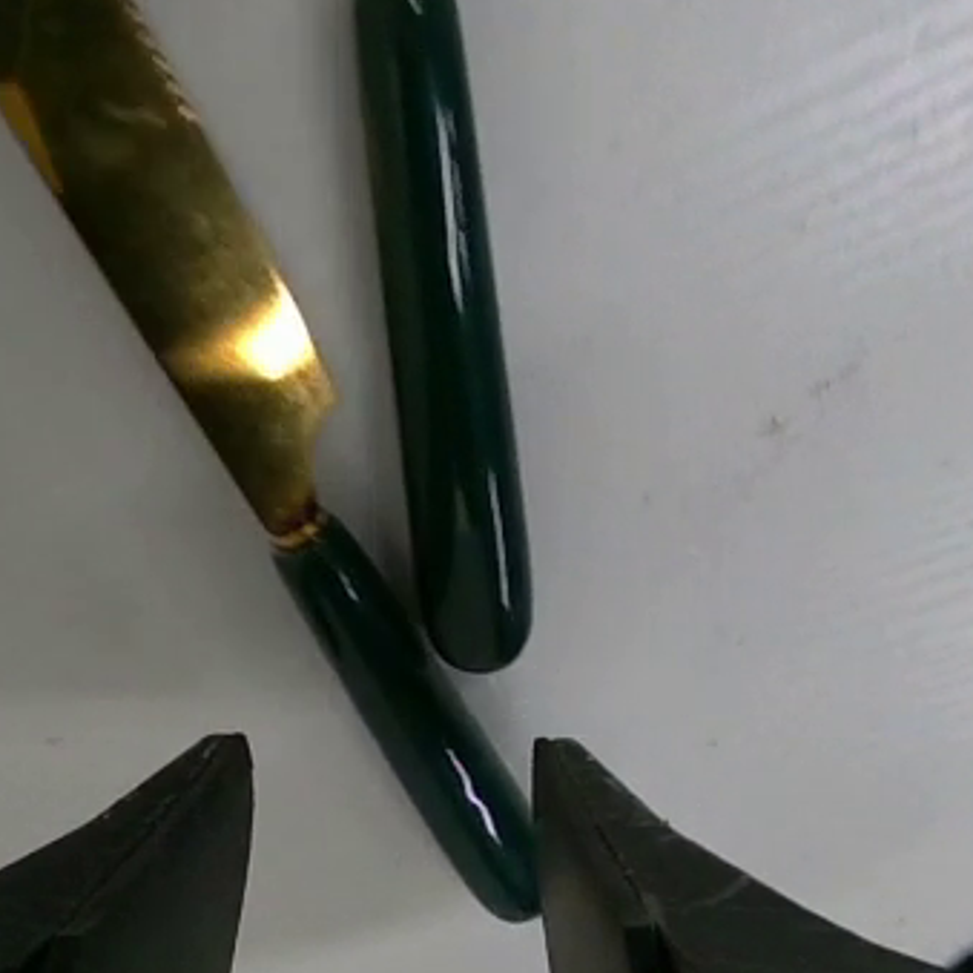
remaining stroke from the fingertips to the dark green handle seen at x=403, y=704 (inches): 0.3
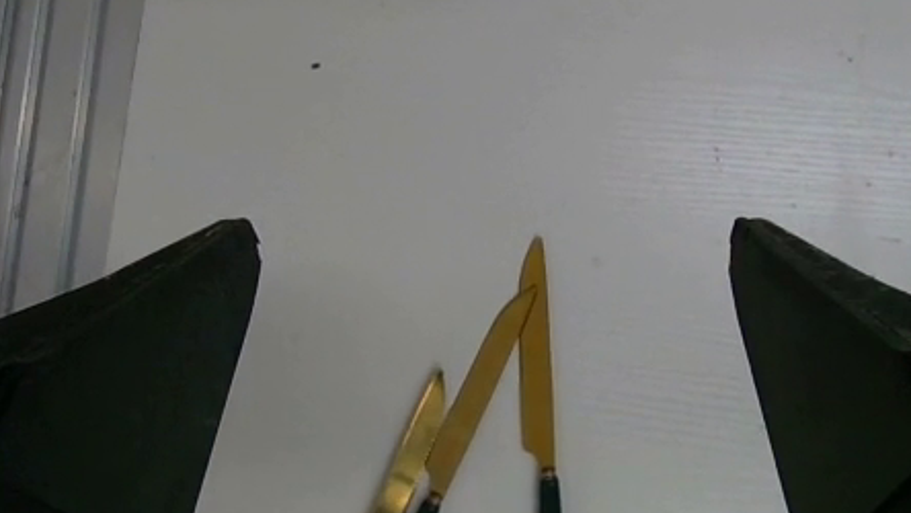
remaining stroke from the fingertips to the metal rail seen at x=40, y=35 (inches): 9.5
